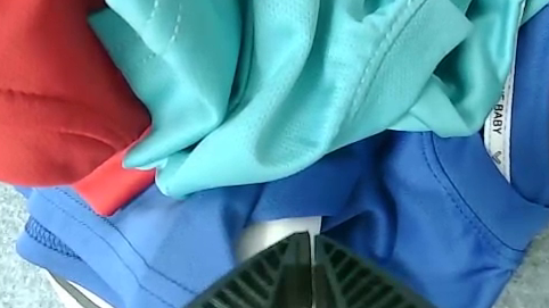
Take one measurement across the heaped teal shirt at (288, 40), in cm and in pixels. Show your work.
Physical size: about 14.1 cm
Edges: (101, 40), (515, 40)
Size in pixels = 515 - 101 = 414 px
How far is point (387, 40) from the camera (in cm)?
15.2
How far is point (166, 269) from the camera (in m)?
0.160
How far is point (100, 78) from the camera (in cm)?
14.6
